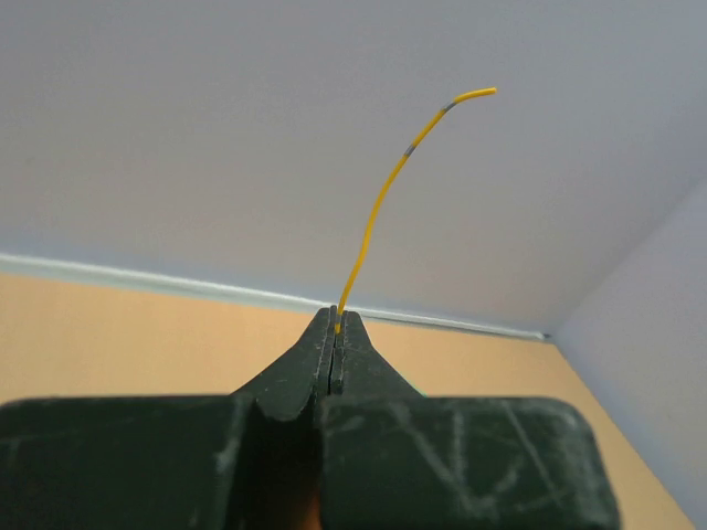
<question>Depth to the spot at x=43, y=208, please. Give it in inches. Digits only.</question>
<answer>19.0</answer>
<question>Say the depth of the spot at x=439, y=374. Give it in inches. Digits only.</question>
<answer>27.0</answer>
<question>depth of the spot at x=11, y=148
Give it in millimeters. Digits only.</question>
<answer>435</answer>
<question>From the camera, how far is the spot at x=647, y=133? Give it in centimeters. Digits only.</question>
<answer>64.6</answer>
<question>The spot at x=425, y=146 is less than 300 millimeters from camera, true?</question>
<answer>Nope</answer>
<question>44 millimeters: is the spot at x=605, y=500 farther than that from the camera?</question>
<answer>Nope</answer>
